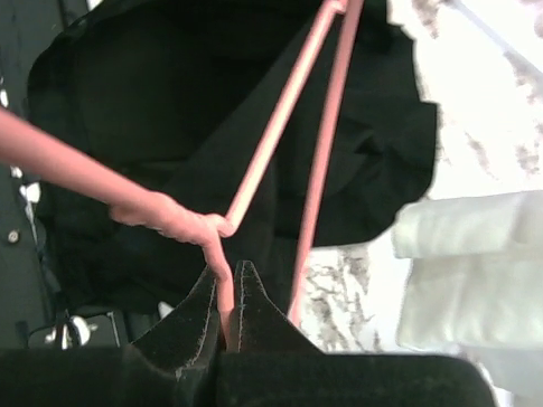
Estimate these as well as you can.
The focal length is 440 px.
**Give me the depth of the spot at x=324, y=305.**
44.6 cm.

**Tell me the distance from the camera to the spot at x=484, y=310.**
21.5 cm.

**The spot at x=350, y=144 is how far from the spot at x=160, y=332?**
35.4 cm.

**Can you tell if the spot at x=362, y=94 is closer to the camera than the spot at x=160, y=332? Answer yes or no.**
No.

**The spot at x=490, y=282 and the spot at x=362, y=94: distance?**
28.9 cm.

